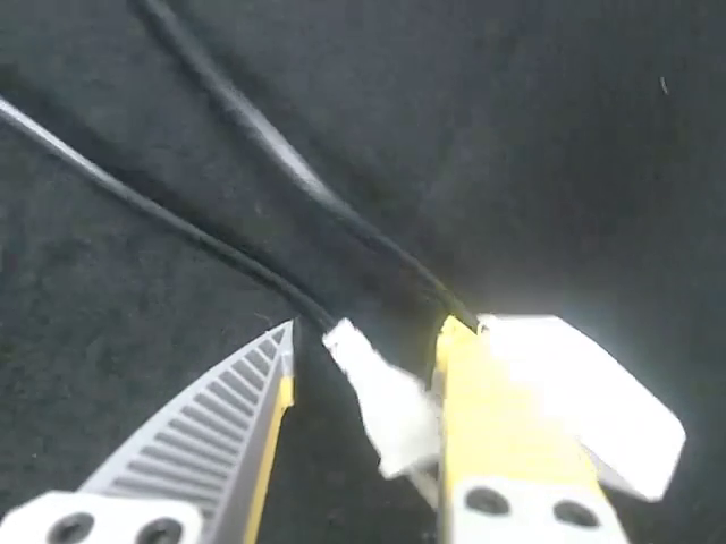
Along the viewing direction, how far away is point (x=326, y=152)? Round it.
approx. 12 cm

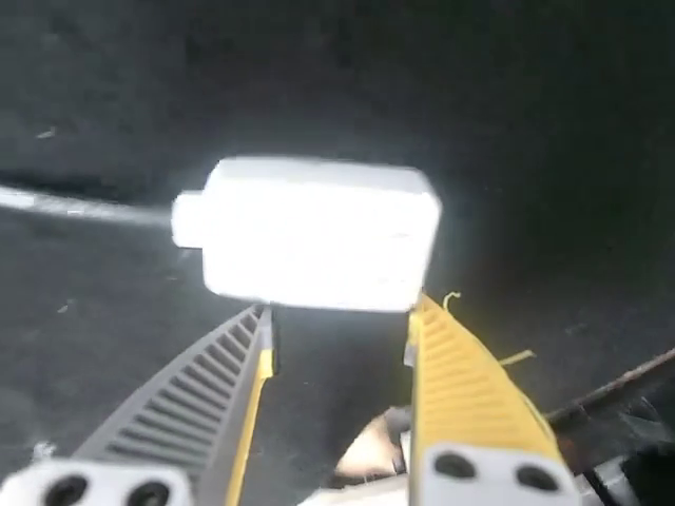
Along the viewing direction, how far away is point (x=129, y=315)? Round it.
approx. 14 cm

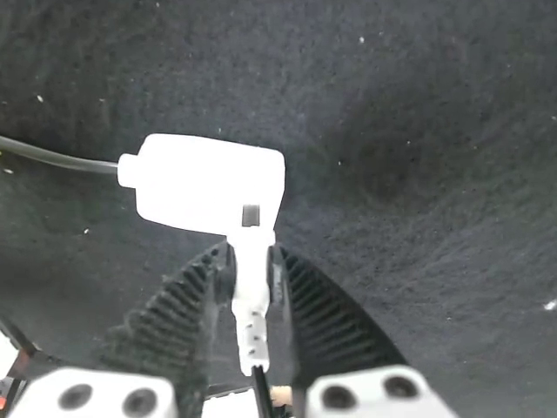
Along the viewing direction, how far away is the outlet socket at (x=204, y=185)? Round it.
approx. 14 cm

